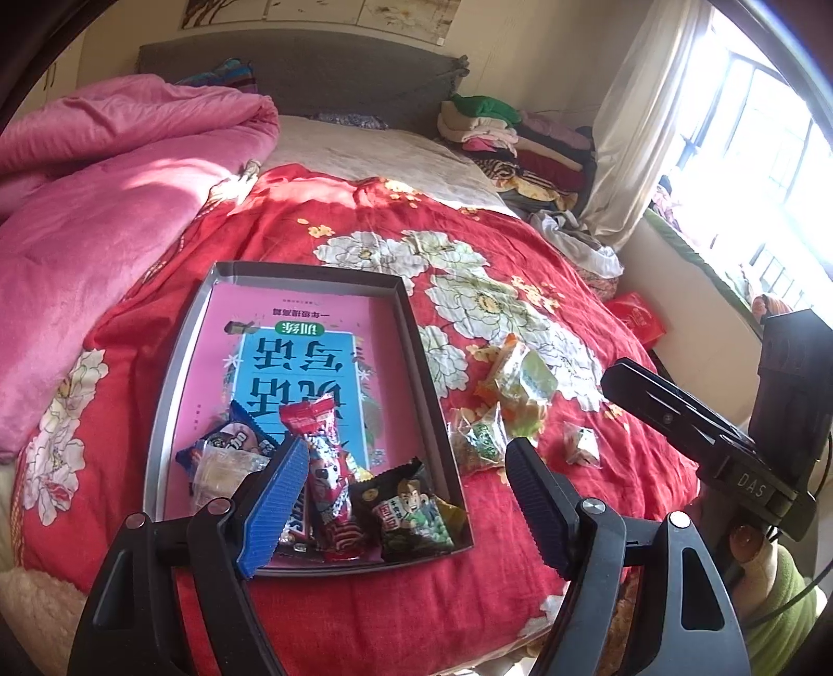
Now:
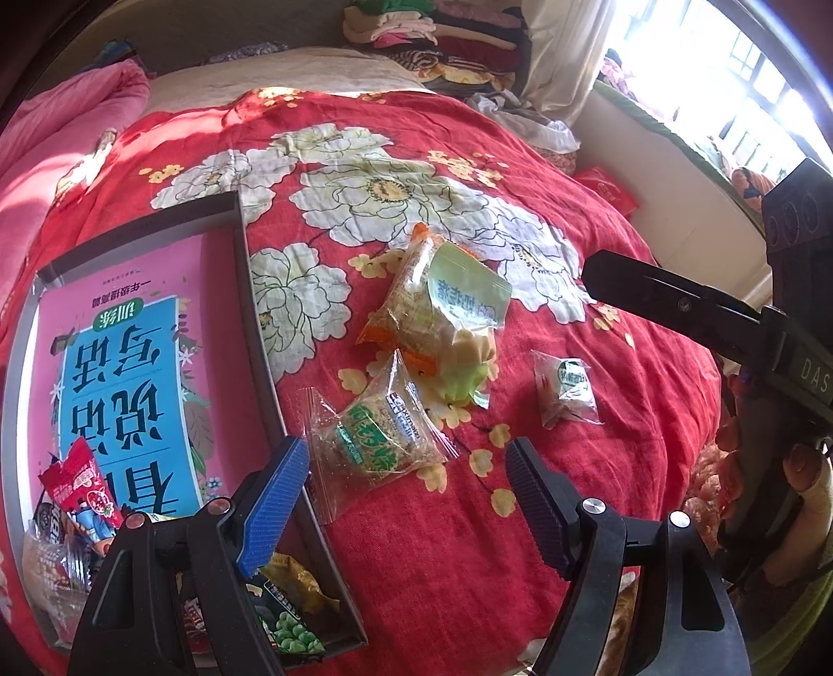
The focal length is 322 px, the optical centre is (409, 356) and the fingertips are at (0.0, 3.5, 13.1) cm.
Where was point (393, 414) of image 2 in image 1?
[497, 433]
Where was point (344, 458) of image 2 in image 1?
[467, 451]
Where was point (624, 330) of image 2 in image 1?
[624, 422]
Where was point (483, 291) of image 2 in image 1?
[543, 382]
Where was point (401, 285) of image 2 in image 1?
[502, 369]
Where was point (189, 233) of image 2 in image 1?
[358, 292]
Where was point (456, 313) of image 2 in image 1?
[529, 390]
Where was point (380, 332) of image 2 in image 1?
[487, 391]
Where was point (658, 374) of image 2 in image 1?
[645, 454]
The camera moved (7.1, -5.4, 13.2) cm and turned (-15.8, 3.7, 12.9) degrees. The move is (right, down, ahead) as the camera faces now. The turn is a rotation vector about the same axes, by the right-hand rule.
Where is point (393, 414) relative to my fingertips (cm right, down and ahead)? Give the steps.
Same point in image 1: (497, 433)
Lens distortion: small
Corrected for the turn = (497, 433) rotated by (15.8, -3.7, -12.9) degrees = (478, 325)
Disparity in y = 325 − 414 = -89 px
Pixels from centre = 325 − 356 = -31 px
Depth = (focal length × move down − pixels from centre × move ahead) ÷ disparity = (322 × (-5.4) − (-31) × 13.2) ÷ (-89) = (-1738.8 − (-409.2)) ÷ (-89) = -1329.6 ÷ (-89) = 14.9 cm
Right of the camera = (x − centre x) × depth ÷ focal length = (393 − 409) × 14.9 ÷ 322 = -0.7 cm
Down from the camera = (y − centre y) × depth ÷ focal length = (414 − 356) × 14.9 ÷ 322 = 2.7 cm
Offset = (right, down, depth) − fingertips = (-0.7, 2.7, 14.9) − (0.0, 3.5, 13.1) = (-0.7, -0.8, 1.8) cm
Between the fingers? no
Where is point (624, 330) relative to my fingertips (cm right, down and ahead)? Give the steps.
Same point in image 1: (624, 422)
Lens distortion: too large to triangulate
Depth by eye ≈ 23.7 cm
Right of the camera ≈ 18.8 cm
Down from the camera ≈ -2.3 cm
Offset = (right, down, depth) − fingertips = (18.8, -2.3, 23.7) − (0.0, 3.5, 13.1) = (18.8, -5.8, 10.6) cm
Between the fingers? no
